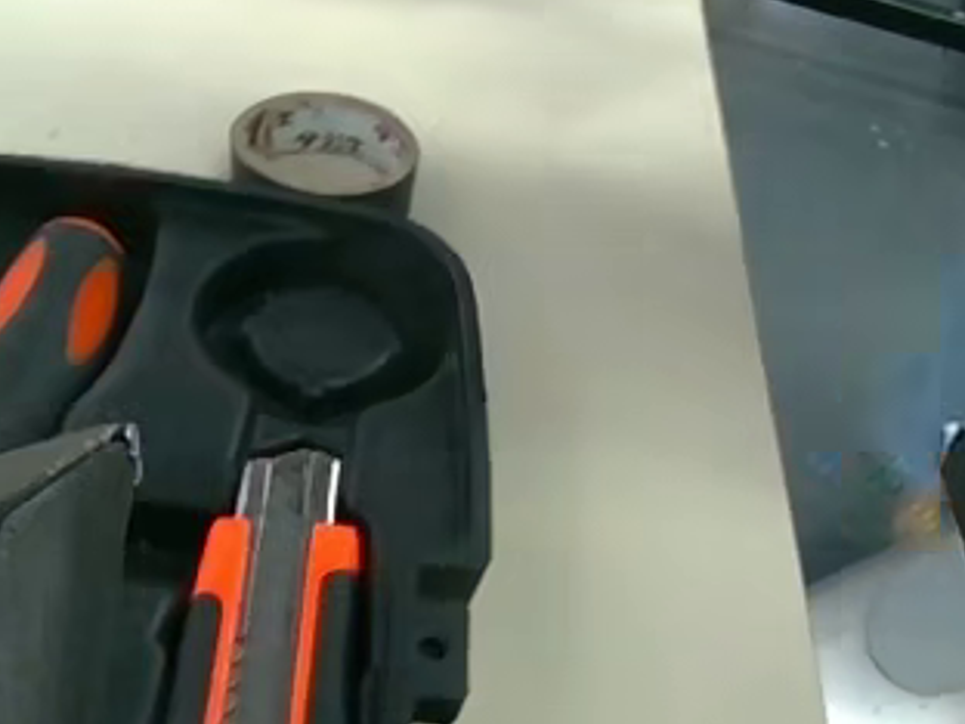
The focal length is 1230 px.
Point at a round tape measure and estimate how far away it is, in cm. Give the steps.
Pixel: (332, 146)
Edges: (233, 129), (416, 161)
Size in the image = sqrt((416 - 233)^2 + (161 - 129)^2) = 186 px
True size ≈ 5.2 cm
Depth = focal length * true size / size in the image = 1230 * 5.2 / 186 = 34.4 cm
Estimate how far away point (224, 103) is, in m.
0.36
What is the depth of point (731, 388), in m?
0.31
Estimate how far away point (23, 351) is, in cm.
25.2
